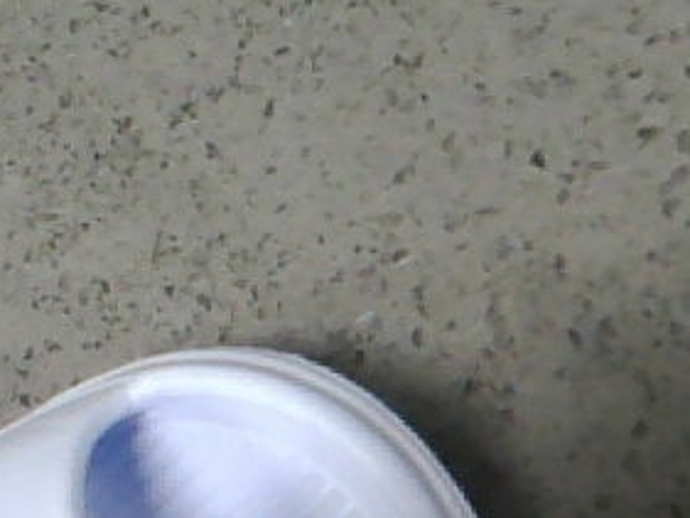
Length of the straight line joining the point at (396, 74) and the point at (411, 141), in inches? ~0.5 inches
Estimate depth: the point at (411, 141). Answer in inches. ~8.3 inches
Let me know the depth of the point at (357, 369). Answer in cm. ~20.1 centimetres
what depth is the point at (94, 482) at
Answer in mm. ~178 millimetres
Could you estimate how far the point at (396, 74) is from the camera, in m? ~0.217 metres
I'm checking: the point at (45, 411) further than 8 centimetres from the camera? yep
